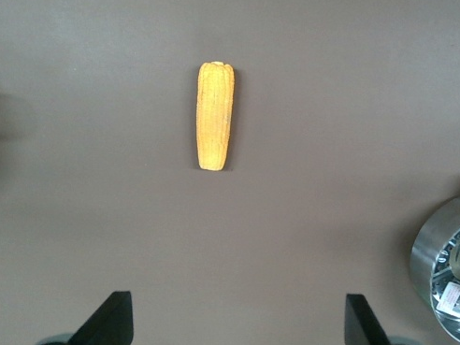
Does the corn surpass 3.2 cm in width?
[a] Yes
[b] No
[a] Yes

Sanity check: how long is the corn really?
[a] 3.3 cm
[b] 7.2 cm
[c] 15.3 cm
[c] 15.3 cm

